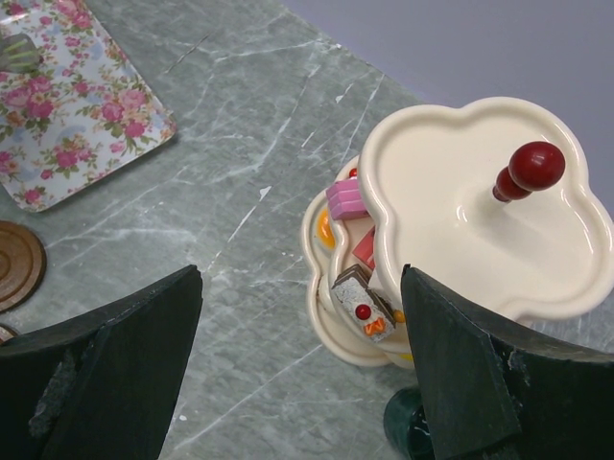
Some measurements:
Suppose a hand presses on the camera-view right side of the red knob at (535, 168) and shoves it sideways; will the red knob go away from the gripper or toward the gripper?
A. toward the gripper B. away from the gripper
A.
Would the top tier get closer to the centre if the camera's view shifted right?
A. yes B. no
A.
If a banner gradually covered the image from the bottom up, which of the red knob or the top tier would be hidden first?
A. the top tier B. the red knob
A.
Measuring the top tier's sideways offset from the gripper along the camera's left-to-right axis, is it negative or positive?
A. positive B. negative
A.
Which side of the frame, left or right, is free of the red knob?
A. right B. left
B.
